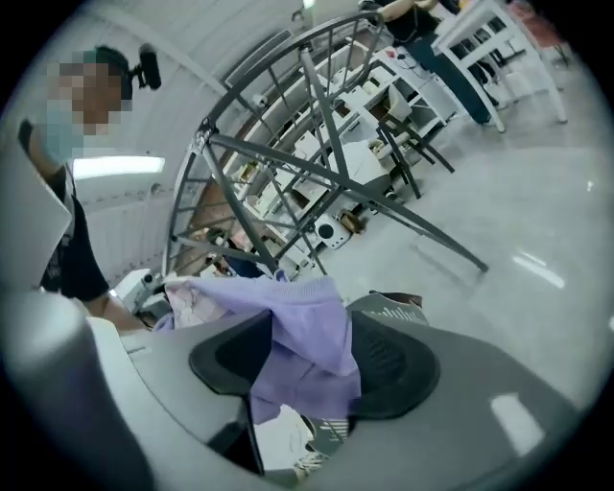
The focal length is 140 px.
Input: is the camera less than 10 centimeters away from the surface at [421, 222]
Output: Nope.
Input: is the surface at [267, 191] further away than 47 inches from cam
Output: Yep.
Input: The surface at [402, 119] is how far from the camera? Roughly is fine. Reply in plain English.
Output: The range from the camera to the surface at [402, 119] is 69 centimeters.
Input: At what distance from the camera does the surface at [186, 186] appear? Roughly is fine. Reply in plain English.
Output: The surface at [186, 186] sits 241 centimeters from the camera.
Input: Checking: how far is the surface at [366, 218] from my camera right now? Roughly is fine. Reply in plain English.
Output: The surface at [366, 218] is at a depth of 161 centimeters.
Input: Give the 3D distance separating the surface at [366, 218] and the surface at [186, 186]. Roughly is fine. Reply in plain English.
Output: The Euclidean distance from the surface at [366, 218] to the surface at [186, 186] measures 345 centimeters.
